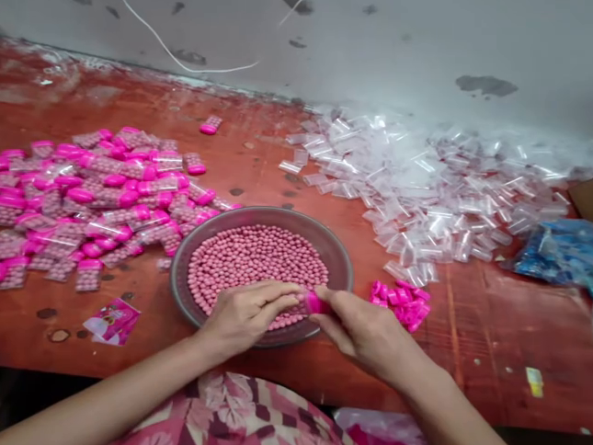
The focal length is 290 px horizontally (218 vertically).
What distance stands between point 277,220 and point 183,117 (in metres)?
0.458

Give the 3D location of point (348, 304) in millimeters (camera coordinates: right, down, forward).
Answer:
(47, 101, 276)

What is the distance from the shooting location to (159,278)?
1.734 feet

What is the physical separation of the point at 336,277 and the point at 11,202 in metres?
0.625

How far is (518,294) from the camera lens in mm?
722

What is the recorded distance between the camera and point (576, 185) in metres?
0.906

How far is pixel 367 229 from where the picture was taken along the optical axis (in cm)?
68.4

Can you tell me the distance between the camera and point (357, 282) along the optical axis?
61.9cm

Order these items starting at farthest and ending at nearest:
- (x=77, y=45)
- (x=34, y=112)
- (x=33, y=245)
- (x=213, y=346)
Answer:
(x=77, y=45), (x=34, y=112), (x=33, y=245), (x=213, y=346)

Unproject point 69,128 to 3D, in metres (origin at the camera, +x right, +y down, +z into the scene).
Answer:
(-0.536, -0.296, 0.627)

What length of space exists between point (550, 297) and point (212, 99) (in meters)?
1.091

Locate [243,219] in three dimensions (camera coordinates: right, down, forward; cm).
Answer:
(-10.4, -0.9, 55.1)

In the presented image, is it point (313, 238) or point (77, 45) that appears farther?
point (77, 45)

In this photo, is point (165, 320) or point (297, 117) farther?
point (297, 117)

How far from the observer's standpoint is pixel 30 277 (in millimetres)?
479

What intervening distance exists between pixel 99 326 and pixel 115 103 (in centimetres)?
67.2

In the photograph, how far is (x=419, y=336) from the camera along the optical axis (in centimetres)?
60.3

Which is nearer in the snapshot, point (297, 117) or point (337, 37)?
point (337, 37)

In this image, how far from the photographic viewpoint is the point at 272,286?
1.000 ft

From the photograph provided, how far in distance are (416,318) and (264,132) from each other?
2.181 feet

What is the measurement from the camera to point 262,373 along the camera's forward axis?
52.2 centimetres

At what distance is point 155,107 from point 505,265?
40.16 inches

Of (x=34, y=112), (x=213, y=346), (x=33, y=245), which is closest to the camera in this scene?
(x=213, y=346)
